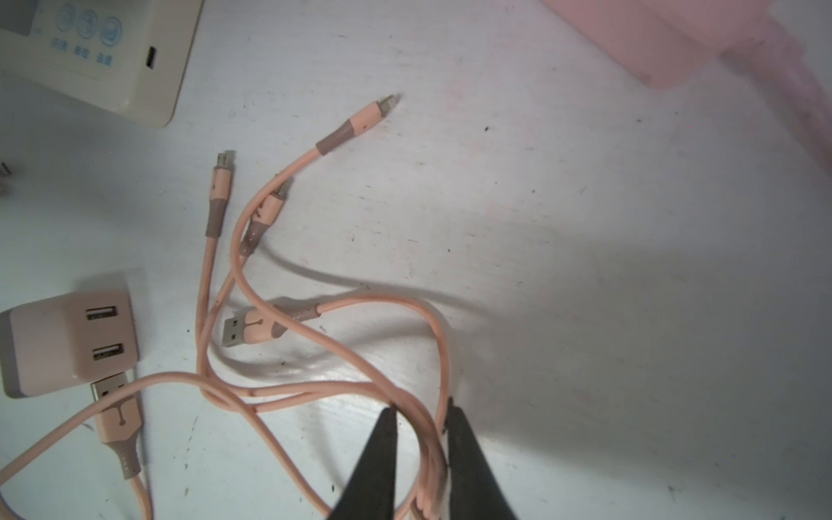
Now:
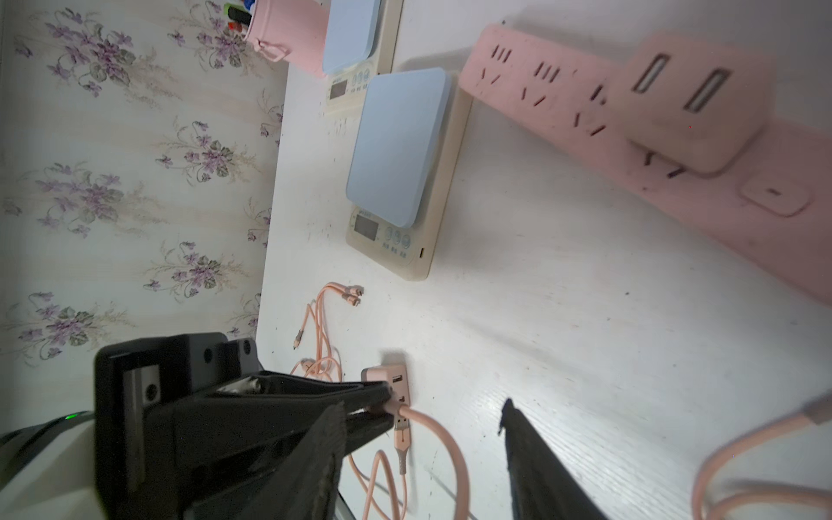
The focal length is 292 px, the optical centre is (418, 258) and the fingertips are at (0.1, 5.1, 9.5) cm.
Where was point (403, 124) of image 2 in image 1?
out of view
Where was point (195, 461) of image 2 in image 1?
out of view
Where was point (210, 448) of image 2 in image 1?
out of view
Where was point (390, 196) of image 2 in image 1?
out of view
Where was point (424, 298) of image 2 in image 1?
[167, 159]
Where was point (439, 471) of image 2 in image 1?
[203, 449]
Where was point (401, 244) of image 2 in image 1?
[98, 38]
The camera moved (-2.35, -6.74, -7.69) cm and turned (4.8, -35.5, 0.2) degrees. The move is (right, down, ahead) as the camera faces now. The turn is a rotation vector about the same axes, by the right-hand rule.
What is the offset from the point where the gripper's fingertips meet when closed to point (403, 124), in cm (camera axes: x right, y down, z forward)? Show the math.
Same point in image 1: out of view, so can't triangulate
Depth ≈ 26.4 cm
Right of the camera ≈ -1.4 cm
Down from the camera ≈ -11.3 cm
Offset = (right, down, depth) − fingertips = (-1.4, -11.3, 26.4) − (0.1, 5.1, 9.5) = (-1.5, -16.4, 16.9) cm
Would the fingertips close on that exact spot? no
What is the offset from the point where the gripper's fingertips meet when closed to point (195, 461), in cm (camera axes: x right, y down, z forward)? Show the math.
Same point in image 1: out of view, so can't triangulate
Depth ≈ 10.5 cm
Right of the camera ≈ -8.1 cm
Down from the camera ≈ 6.8 cm
Offset = (right, down, depth) − fingertips = (-8.1, 6.8, 10.5) − (0.1, 5.1, 9.5) = (-8.2, 1.7, 1.0) cm
Would the fingertips close on that exact spot? no
